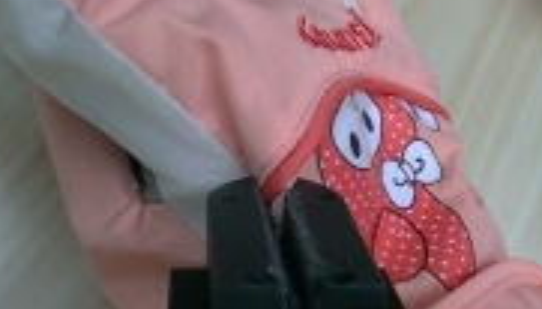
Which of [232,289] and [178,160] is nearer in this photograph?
[232,289]

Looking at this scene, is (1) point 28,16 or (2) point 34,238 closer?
(1) point 28,16

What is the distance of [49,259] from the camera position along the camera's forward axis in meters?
0.154

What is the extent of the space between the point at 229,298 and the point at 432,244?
50mm

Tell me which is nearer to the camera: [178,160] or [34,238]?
[178,160]

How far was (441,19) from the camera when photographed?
21.7 centimetres

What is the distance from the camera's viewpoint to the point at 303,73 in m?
0.119

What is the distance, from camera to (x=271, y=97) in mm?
110

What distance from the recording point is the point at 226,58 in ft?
0.353

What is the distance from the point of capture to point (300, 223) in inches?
3.56

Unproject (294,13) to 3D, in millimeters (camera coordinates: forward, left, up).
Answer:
(129, -4, 27)

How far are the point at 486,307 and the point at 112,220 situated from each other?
7.0 centimetres

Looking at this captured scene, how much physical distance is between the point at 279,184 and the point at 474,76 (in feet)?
0.409

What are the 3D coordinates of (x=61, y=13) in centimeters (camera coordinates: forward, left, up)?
(9.8, 3.2, 2.2)

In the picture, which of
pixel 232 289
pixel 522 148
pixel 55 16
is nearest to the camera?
pixel 232 289

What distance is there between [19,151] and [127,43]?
0.249ft

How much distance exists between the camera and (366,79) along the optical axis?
12.8cm

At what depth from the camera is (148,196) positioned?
0.130 m

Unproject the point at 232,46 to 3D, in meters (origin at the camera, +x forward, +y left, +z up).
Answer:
(0.110, 0.007, 0.018)

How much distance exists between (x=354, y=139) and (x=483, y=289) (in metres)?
0.033

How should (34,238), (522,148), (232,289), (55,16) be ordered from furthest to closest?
(522,148), (34,238), (55,16), (232,289)

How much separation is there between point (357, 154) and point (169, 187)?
0.034m

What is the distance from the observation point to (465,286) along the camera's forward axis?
0.111 meters
